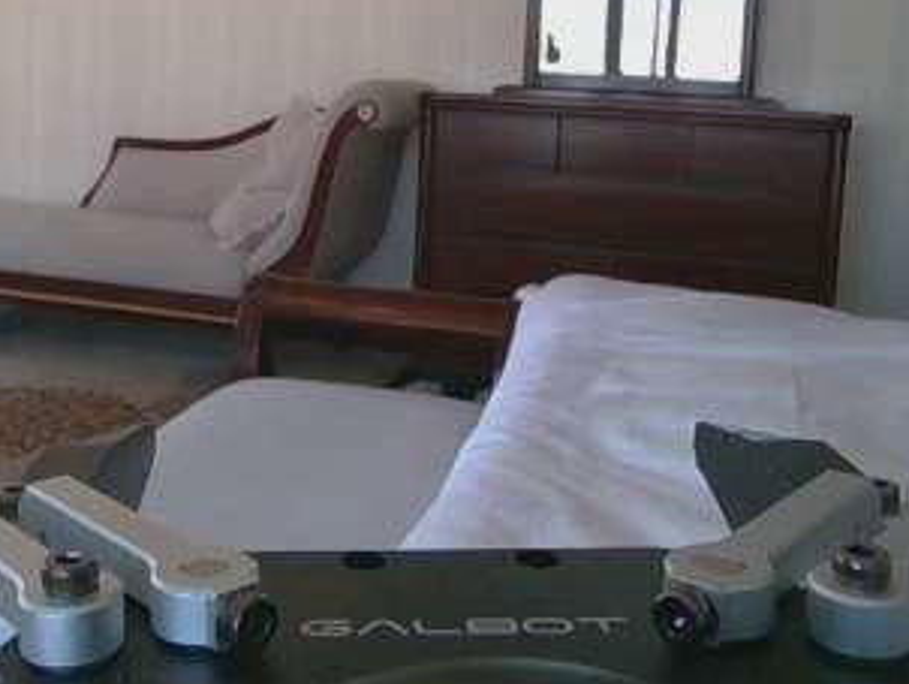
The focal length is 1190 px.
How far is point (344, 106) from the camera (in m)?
3.165
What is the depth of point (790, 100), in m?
3.547
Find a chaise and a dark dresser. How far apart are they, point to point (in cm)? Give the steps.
Chaise: at (281, 197), depth ≈ 338.1 cm
Dark dresser: at (543, 182), depth ≈ 329.2 cm
Gap across the image ≈ 73.3 cm
Depth gap = 338.1 − 329.2 = 8.9 cm
Straight-line distance = √(gap across the image² + depth gap²) = √(73.3² + 8.9²) = 73.8 cm
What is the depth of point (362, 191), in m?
3.417
